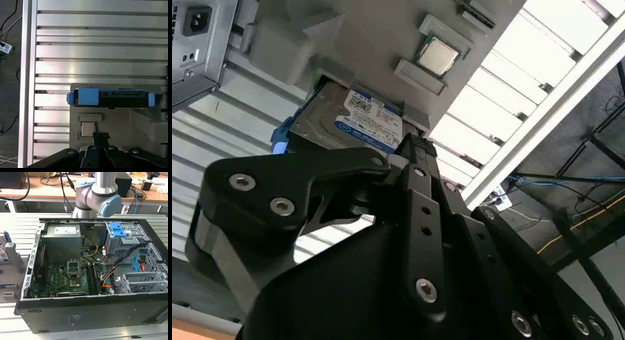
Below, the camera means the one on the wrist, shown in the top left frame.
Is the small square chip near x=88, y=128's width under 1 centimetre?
No
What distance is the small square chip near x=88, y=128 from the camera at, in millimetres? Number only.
318
